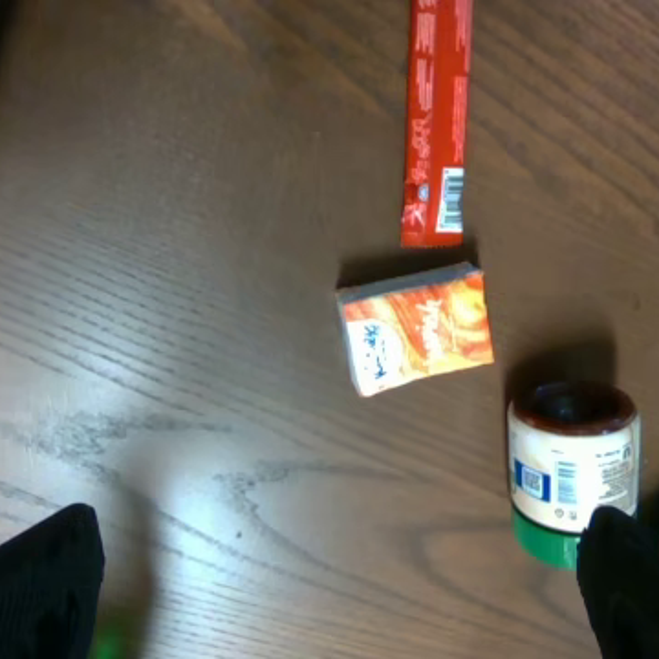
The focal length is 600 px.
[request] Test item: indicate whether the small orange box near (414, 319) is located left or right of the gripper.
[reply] Hmm, right.
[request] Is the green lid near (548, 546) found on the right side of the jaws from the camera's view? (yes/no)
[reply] yes
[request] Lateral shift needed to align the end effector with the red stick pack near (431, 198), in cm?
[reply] Close to 4.8 centimetres right.
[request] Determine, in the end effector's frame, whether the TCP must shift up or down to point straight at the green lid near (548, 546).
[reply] You'd move down.
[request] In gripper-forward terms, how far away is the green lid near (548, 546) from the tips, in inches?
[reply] 6.5 inches.
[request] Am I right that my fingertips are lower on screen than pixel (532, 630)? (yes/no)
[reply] No.
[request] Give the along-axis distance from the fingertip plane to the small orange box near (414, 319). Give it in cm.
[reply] Roughly 19.5 centimetres.
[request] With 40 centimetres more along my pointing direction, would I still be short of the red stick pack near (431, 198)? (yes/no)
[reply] no
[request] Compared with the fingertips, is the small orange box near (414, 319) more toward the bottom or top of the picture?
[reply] The small orange box near (414, 319) is closer to the top edge than the fingertips.
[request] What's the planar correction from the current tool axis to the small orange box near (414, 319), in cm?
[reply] Go 3.9 centimetres right and 5.2 centimetres down.
